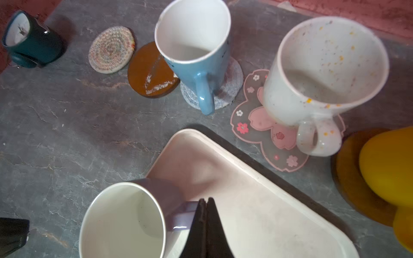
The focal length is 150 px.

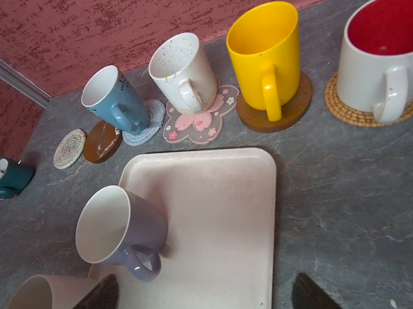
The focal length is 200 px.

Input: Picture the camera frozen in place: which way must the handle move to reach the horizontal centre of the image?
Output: Left.
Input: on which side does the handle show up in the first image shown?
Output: Right.
